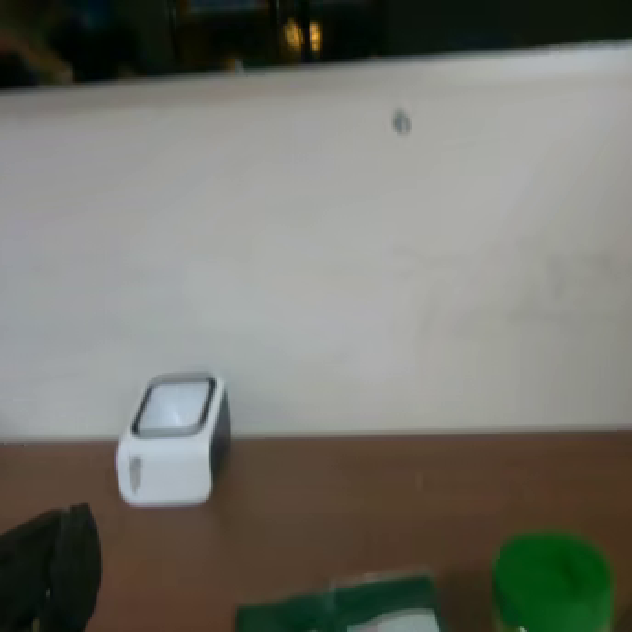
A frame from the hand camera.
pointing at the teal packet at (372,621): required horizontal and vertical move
Needs 0.5 cm left and 27.3 cm down to point at the teal packet at (372,621).
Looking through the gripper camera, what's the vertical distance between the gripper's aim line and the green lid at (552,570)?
Target offset 19.1 cm down.
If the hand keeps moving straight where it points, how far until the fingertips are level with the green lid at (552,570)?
Roughly 17.7 cm.
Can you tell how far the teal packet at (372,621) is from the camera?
The camera is 39.8 cm from the teal packet at (372,621).
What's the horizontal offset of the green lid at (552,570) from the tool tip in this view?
9.8 cm right, roughly.
